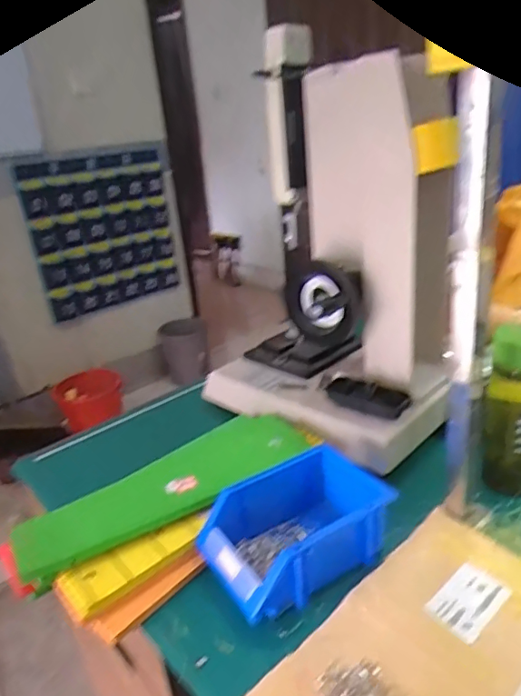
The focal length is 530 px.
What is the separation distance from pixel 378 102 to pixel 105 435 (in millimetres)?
678

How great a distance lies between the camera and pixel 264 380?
835 millimetres

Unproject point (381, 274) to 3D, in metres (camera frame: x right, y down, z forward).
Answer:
(0.161, -0.097, 0.696)

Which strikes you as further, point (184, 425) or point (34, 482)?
point (184, 425)

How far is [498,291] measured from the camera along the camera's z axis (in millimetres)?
827

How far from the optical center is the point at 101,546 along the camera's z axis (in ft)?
1.837

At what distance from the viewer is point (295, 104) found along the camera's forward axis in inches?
27.61

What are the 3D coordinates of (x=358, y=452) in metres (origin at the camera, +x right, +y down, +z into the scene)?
(0.125, 0.132, 0.669)

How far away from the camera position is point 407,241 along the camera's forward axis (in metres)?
0.650

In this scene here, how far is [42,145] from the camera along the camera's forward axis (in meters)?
2.473

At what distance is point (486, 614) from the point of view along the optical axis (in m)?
0.490

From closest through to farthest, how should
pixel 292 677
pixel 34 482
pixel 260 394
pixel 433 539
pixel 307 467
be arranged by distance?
pixel 292 677
pixel 433 539
pixel 307 467
pixel 260 394
pixel 34 482

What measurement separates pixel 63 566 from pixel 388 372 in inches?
18.41

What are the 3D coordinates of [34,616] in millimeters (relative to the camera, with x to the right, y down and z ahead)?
(-632, 752, 1472)

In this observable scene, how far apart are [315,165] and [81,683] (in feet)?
4.589

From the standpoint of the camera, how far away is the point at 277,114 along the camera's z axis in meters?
0.735

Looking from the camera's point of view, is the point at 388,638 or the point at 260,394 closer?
the point at 388,638

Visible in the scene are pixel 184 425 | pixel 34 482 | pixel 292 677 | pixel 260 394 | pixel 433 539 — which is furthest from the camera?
pixel 184 425

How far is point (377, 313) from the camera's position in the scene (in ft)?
2.371

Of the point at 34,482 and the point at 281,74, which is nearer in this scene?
the point at 281,74

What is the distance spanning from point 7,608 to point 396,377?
1.428 metres

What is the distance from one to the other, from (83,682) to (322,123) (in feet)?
4.745

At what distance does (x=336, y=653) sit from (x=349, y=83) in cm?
61.9
